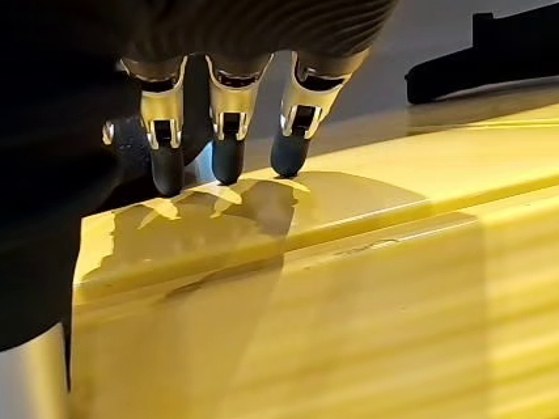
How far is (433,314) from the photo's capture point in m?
0.114

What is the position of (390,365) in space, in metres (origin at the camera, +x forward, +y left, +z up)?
(0.114, -0.029, -0.042)

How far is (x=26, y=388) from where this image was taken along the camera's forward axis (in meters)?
0.062

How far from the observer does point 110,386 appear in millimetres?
96

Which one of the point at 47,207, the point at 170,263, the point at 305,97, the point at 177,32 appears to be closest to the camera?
the point at 47,207

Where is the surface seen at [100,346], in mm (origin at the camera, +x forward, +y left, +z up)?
(93, 44, -33)

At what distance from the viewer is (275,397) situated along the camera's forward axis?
0.107 metres

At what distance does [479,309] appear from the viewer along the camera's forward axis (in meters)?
0.117

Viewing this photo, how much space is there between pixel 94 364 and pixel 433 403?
3.65 inches

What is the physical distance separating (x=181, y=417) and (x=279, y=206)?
0.072 m

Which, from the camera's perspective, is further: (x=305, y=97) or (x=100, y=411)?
(x=305, y=97)

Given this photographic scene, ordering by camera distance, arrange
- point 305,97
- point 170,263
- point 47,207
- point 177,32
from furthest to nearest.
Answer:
point 305,97 → point 170,263 → point 177,32 → point 47,207

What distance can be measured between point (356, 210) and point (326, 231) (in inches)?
0.49

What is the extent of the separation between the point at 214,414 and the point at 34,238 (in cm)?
7.3

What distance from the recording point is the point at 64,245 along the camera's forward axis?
0.060m

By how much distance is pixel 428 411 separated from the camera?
12.0cm

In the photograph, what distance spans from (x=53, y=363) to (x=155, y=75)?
88 mm

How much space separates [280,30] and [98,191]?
0.163 feet

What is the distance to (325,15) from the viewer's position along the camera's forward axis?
0.277 feet

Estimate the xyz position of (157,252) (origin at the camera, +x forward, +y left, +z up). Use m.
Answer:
(0.108, 0.033, -0.011)

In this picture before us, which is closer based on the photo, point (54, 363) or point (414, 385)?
point (54, 363)

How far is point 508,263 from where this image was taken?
117 millimetres

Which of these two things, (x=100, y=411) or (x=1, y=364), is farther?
(x=100, y=411)
